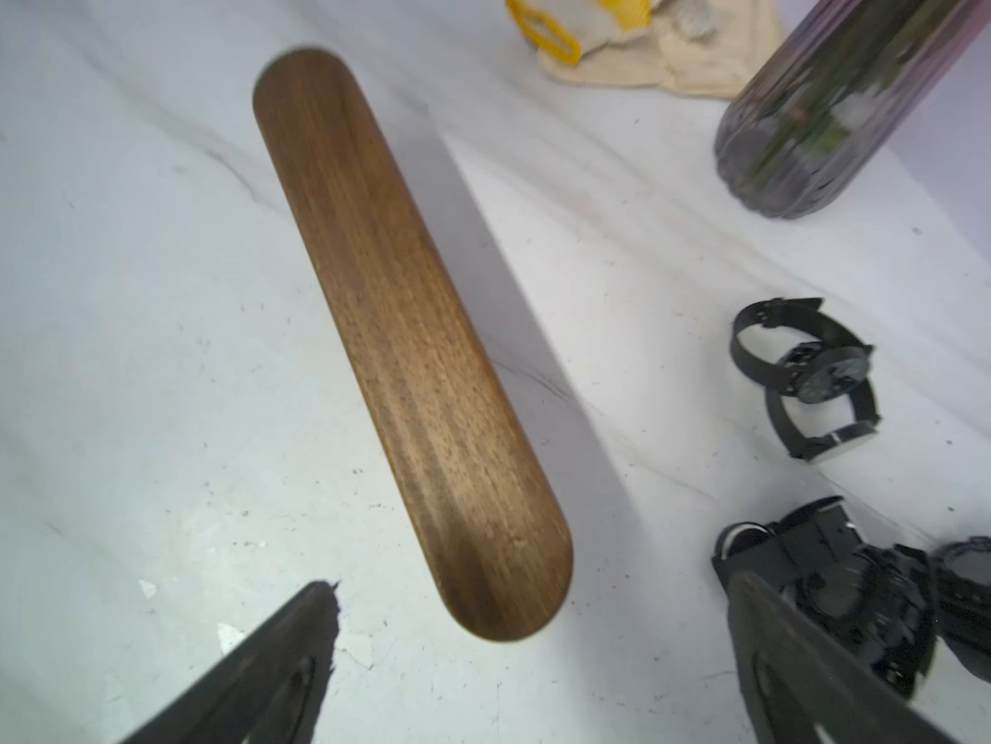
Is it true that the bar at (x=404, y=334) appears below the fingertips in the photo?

No.

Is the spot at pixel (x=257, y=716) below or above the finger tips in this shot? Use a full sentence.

In the shot, the spot at pixel (x=257, y=716) is below the finger tips.

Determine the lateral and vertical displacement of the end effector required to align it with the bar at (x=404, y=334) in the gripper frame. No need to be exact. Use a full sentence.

Centering the claw on the bar at (x=404, y=334) means moving it 5 centimetres left and 3 centimetres up.

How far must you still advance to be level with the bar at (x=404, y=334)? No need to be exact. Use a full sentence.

Looking down the gripper's axis, the fingertips are behind the bar at (x=404, y=334) by 9 centimetres.

